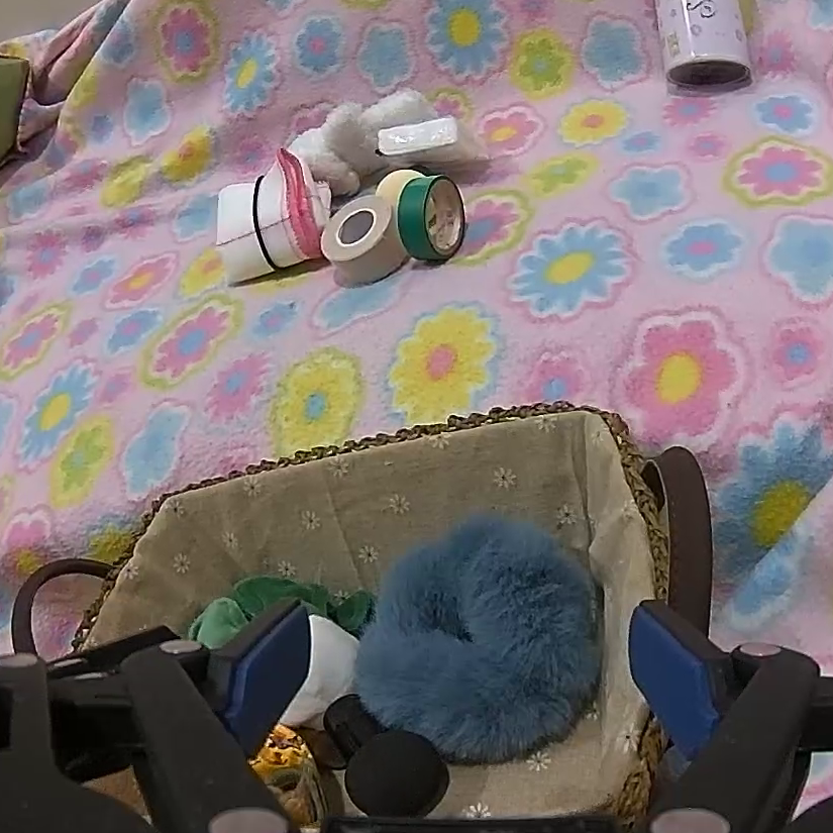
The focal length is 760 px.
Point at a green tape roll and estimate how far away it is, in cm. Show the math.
Position in the image: (429, 203)
Edge pixels: (431, 176), (431, 262)
Size in pixels = 262 - 176 = 86 px
True size ~ 4.8 cm
Depth = focal length * true size / size in pixels = 760 * 4.8 / 86 = 42.4 cm
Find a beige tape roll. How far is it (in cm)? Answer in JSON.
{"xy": [361, 244], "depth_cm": 41.9}
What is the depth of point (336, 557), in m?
0.36
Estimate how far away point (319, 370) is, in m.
0.38
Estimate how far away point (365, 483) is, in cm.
34.0
